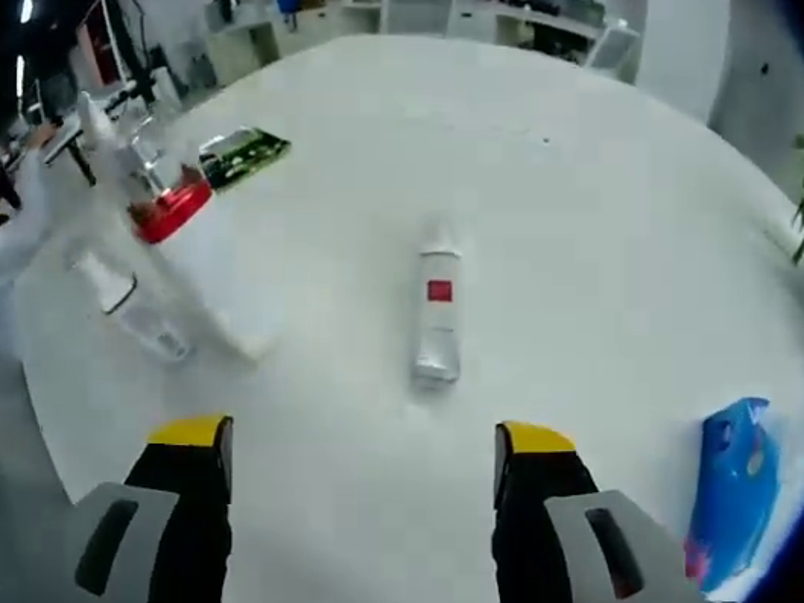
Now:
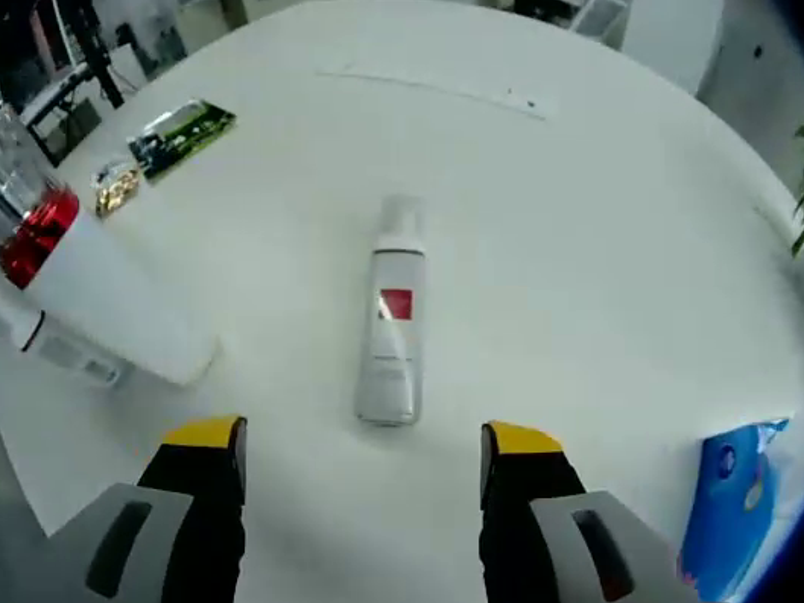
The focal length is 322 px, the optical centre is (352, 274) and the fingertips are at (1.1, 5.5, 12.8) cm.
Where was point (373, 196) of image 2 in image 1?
[413, 214]
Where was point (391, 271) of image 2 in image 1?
[433, 268]
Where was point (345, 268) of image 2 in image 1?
[393, 270]
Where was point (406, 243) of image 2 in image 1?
[444, 248]
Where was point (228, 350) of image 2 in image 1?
[291, 335]
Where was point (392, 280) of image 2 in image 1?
[434, 275]
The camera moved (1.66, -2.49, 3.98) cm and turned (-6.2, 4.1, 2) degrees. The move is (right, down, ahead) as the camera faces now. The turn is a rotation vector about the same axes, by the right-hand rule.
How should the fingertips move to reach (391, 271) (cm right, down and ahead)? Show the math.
Match in image 1: (433, 268)
Lens distortion: small
Without the rotation = (433, 268) rotated by (6.2, -4.1, -2) degrees = (409, 231)
Disparity in y = 231 - 271 = -40 px
Pixels from centre = 231 - 274 = -43 px
Depth = (focal length * move down - pixels from centre * move ahead) / disparity = (322 * (-2.49) - (-43) * 3.98) / (-40) = (-801.78 - (-171.14)) / (-40) = -630.64 / (-40) = 15.8 cm
Right of the camera = (x - centre x) * depth / focal length = (391 - 352) * 15.8 / 322 = 1.9 cm
Down from the camera = (y - centre y) * depth / focal length = (271 - 274) * 15.8 / 322 = -0.1 cm
From the fingertips = (right, down, depth) - fingertips = (1.9, -0.1, 15.8) - (1.1, 5.5, 12.8) = (0.8, -5.6, 3.0) cm
Would closing now pinch that exact spot? no
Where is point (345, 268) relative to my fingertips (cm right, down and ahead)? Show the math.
Match in image 1: (393, 270)
Lens distortion: small
Without the rotation = (393, 270) rotated by (6.2, -4.1, -2) degrees = (369, 234)
Disparity in y = 234 - 268 = -34 px
Pixels from centre = 234 - 274 = -40 px
Depth = (focal length * move down - pixels from centre * move ahead) / disparity = (322 * (-2.49) - (-40) * 3.98) / (-34) = (-801.78 - (-159.2)) / (-34) = -642.58 / (-34) = 18.9 cm
Right of the camera = (x - centre x) * depth / focal length = (345 - 352) * 18.9 / 322 = -0.4 cm
Down from the camera = (y - centre y) * depth / focal length = (268 - 274) * 18.9 / 322 = -0.4 cm
From the fingertips = (right, down, depth) - fingertips = (-0.4, -0.4, 18.9) - (1.1, 5.5, 12.8) = (-1.5, -5.9, 6.1) cm
Would closing now pinch that exact spot? no
